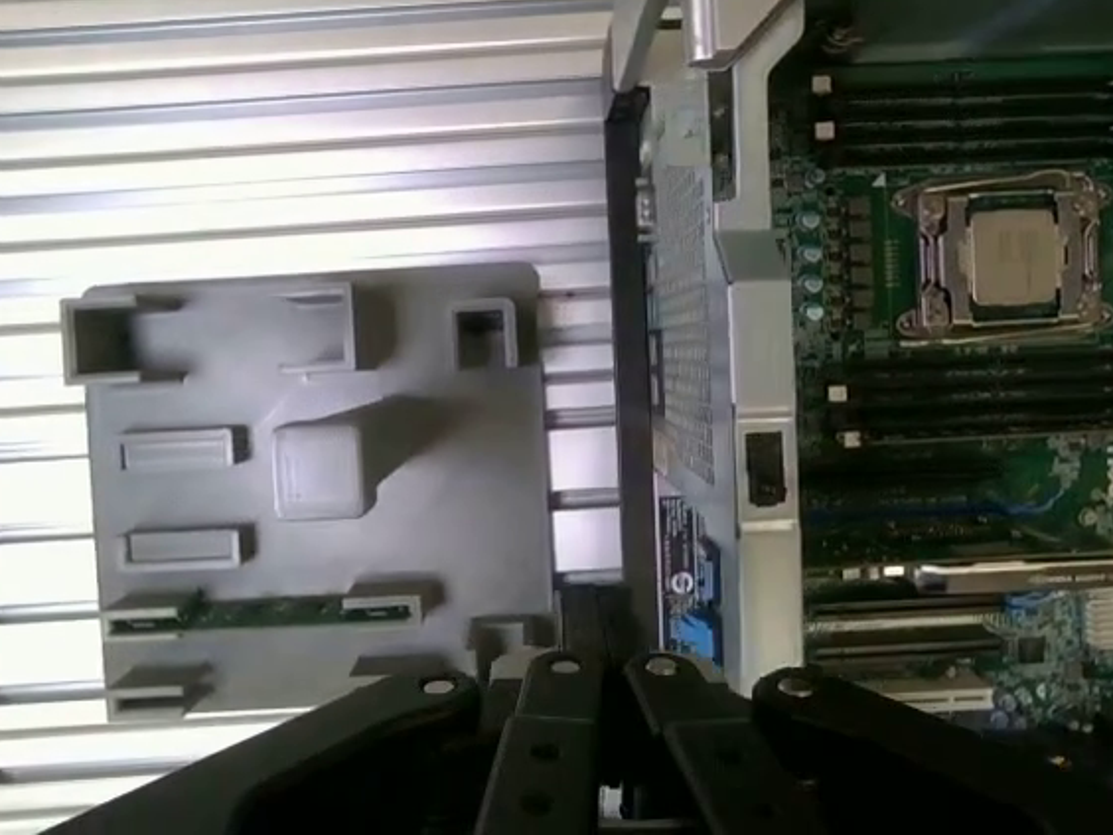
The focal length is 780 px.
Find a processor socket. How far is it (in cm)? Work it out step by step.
Position in the image: (1009, 243)
Edge pixels: (918, 263), (1097, 251)
Apparent size = sqrt((1097 - 918)^2 + (263 - 251)^2) = 179 px
Real size: about 8.1 cm
Depth = focal length * real size / apparent size = 780 * 8.1 / 179 = 35.3 cm
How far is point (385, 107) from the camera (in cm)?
37.4
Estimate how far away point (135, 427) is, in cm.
36.7
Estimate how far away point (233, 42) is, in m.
0.38
